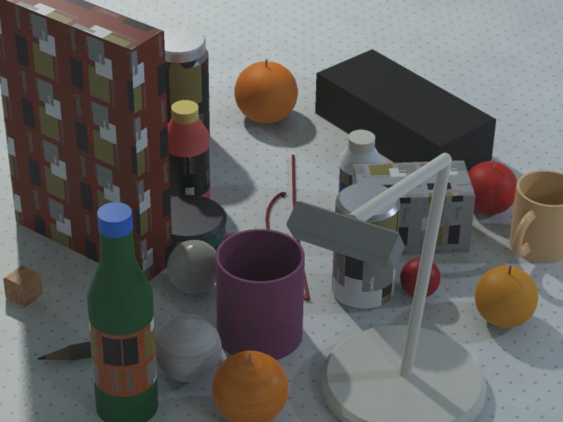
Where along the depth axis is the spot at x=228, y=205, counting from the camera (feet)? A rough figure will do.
6
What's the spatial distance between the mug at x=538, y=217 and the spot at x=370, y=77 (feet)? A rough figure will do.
1
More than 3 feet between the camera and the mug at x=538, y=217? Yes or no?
yes
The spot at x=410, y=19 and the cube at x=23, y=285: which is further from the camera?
spot at x=410, y=19
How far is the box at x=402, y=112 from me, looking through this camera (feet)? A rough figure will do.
6
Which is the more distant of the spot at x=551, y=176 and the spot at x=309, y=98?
spot at x=309, y=98
